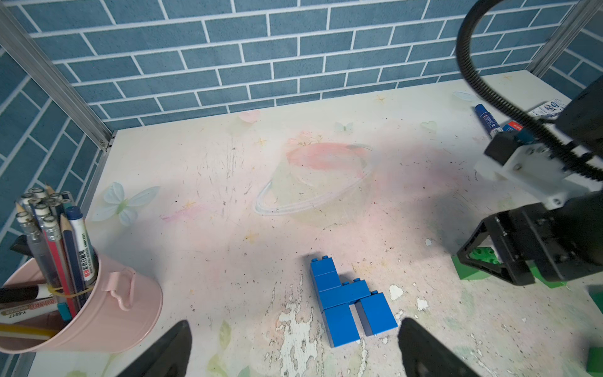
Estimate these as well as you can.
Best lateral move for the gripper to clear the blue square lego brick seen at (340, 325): left.
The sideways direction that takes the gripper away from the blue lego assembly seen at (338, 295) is left.
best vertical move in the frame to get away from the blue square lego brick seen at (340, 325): up
